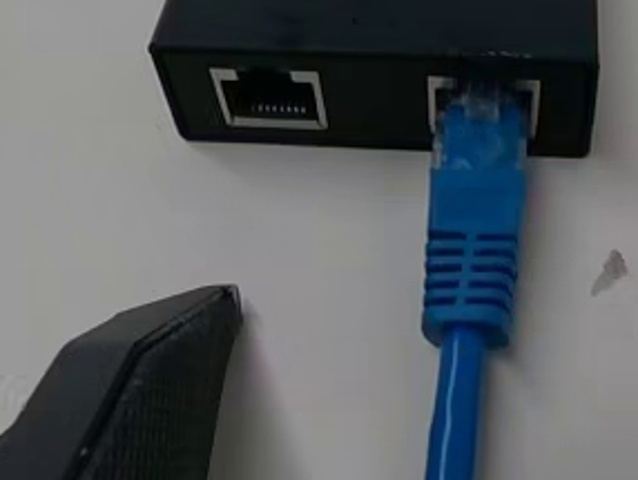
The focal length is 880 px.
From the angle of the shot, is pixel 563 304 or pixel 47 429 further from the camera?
pixel 563 304

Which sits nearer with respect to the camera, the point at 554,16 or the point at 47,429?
the point at 47,429

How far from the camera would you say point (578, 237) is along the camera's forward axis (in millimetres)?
113

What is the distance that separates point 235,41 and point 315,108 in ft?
0.045

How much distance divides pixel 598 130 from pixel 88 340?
77 millimetres

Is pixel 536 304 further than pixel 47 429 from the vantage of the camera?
Yes

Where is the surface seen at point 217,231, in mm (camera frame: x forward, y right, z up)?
(119, -13, 1)

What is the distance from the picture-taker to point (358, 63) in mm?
109

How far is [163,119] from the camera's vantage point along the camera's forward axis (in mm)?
131

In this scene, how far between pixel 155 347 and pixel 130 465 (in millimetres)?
11

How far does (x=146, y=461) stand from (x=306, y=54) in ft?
0.180

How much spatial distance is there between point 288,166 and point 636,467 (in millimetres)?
60

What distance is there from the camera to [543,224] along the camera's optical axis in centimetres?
11.4

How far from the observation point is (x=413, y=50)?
0.107 metres

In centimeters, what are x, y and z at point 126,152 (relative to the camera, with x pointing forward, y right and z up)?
(12.8, -2.7, 1.2)

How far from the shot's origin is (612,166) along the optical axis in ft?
0.388

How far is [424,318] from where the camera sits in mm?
100

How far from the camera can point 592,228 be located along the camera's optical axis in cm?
11.3

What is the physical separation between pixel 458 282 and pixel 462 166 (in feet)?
0.049

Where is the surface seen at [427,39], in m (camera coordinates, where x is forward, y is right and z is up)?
(0.108, 0.013, 0.025)

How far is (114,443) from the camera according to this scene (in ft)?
0.228
